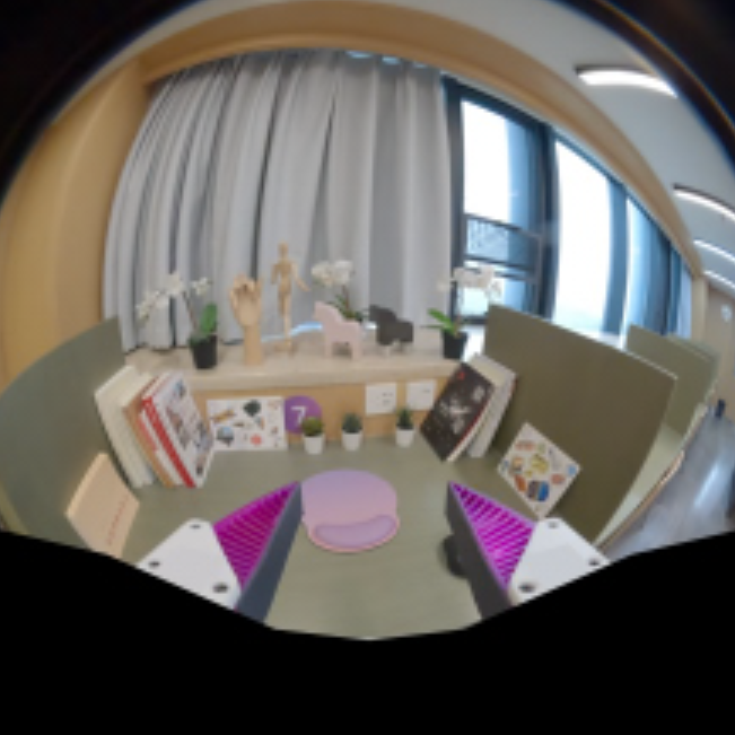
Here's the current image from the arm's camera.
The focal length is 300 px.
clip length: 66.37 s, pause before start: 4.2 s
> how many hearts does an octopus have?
an octopus has three hearts.
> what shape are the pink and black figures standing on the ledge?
they're flat cutouts shaped like four-legged animals, a bit like horses.
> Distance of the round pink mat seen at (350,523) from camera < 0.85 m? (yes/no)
Yes.
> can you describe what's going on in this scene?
it's a tidy desk cubicle with green dividers, with books, small potted plants and a pinkish purple mat on the desk. behind it, a ledge holds white flowers, a wooden hand and a wooden figure in front of grey curtains and a window. two gripper fingers with purple ribbed insides reach in from the bottom.
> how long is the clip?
66.37 s
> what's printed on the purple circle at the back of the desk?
a white number 7
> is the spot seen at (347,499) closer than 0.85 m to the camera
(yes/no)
Yes.
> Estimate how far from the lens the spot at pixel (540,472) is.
About 0.574 m.
